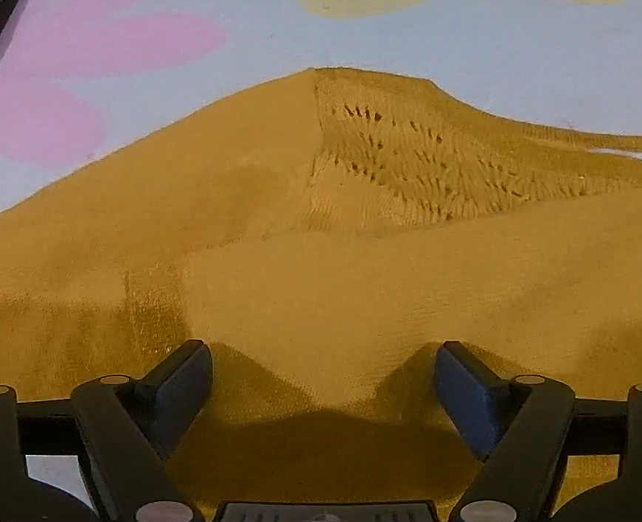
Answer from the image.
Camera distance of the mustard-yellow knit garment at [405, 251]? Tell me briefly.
Looks like 155 mm.
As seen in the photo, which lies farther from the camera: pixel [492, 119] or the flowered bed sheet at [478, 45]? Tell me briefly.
Probably the flowered bed sheet at [478, 45].
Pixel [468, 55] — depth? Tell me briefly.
Maybe 242 mm.
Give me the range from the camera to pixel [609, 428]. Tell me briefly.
88 mm or so.
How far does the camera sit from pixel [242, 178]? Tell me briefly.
About 189 mm.
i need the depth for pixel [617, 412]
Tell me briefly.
Approximately 88 mm.
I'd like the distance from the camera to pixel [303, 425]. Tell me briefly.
It's 137 mm away.
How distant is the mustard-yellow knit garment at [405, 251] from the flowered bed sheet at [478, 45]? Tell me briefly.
147 mm
